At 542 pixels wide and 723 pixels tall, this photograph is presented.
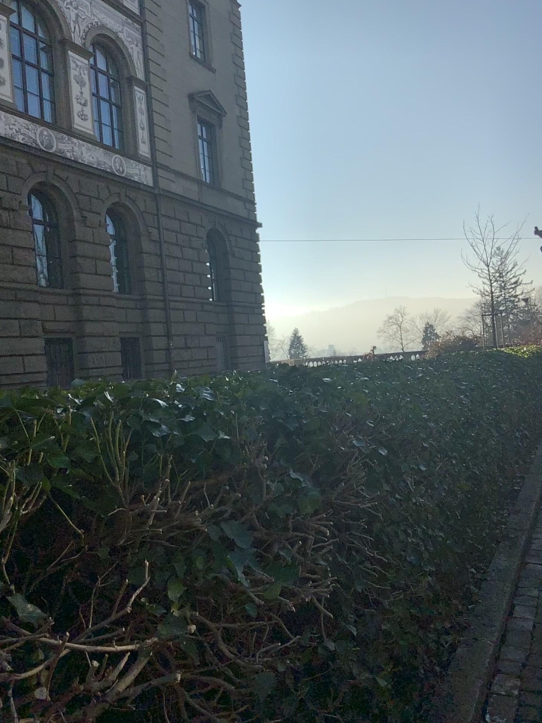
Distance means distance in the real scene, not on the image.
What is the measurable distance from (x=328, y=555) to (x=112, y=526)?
0.84 m

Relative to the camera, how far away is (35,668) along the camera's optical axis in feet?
2.75

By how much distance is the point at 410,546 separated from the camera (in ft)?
8.66

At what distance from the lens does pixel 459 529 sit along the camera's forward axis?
12.9 feet

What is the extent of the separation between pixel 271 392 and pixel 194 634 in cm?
76

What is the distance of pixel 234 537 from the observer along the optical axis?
1439 mm

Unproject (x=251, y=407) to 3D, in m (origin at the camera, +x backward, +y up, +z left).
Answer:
(-1.72, -0.13, 0.06)

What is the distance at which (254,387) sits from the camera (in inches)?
73.0

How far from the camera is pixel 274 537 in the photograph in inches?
65.8

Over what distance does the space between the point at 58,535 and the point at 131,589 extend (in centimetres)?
19

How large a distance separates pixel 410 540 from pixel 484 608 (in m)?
1.03

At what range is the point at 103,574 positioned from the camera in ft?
3.75

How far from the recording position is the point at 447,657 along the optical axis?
280 centimetres

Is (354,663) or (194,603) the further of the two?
(354,663)

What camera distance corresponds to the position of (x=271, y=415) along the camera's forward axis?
1820 mm

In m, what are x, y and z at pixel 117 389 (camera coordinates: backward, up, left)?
(-1.26, -0.06, 0.32)

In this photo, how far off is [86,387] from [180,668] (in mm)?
588

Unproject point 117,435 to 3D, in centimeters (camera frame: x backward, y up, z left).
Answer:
(-121, -15, 30)

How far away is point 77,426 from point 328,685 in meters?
1.09
